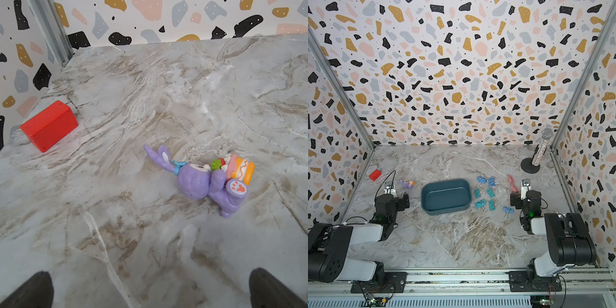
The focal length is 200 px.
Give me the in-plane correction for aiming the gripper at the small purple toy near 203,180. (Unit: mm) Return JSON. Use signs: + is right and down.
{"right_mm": 41, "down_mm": -4}

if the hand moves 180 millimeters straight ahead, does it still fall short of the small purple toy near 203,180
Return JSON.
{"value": false}

